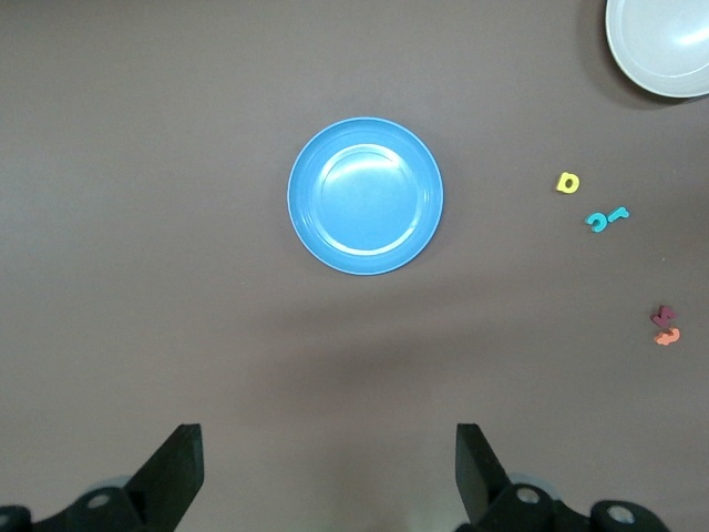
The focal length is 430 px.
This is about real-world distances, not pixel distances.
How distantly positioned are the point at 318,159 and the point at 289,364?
0.944 ft

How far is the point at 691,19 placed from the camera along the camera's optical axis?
1.685 feet

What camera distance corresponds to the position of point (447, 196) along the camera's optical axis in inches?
22.21

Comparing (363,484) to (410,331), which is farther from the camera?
(363,484)

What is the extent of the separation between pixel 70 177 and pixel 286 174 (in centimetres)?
29.8

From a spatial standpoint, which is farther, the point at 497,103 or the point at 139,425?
the point at 139,425

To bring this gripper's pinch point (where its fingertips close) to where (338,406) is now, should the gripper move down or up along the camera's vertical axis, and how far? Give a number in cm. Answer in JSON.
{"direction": "down", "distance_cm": 13.4}

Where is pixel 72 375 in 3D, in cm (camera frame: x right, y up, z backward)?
(-42.4, -15.5, -63.1)

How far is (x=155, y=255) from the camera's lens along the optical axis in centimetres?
59.5

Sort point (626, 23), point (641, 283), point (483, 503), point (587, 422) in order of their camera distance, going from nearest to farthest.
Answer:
point (483, 503) → point (626, 23) → point (641, 283) → point (587, 422)

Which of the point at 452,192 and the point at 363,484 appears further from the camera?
the point at 363,484

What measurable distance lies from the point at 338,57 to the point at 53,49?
370 mm

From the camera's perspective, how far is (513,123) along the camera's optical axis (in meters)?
0.545

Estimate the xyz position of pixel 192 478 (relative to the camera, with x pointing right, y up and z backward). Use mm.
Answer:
(-55, -69, -142)

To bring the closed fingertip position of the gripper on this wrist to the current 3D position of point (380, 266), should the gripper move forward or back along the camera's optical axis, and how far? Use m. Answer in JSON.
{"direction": "forward", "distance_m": 0.403}

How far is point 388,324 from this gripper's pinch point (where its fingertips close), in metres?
0.437

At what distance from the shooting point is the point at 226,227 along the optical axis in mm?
583

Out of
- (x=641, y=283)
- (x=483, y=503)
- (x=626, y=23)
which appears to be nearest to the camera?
(x=483, y=503)

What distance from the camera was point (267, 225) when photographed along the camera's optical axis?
1.904 feet

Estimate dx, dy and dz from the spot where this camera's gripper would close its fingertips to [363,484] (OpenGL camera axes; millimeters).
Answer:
(19, -260, -479)

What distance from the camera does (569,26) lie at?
20.56 inches

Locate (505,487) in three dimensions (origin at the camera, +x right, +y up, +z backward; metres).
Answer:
(0.039, -0.057, -0.112)

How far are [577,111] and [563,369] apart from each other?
346 mm

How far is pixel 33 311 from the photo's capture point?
61.7cm

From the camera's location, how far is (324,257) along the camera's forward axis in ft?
1.864

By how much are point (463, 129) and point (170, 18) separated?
1.307ft

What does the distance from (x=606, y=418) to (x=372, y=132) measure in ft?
1.696
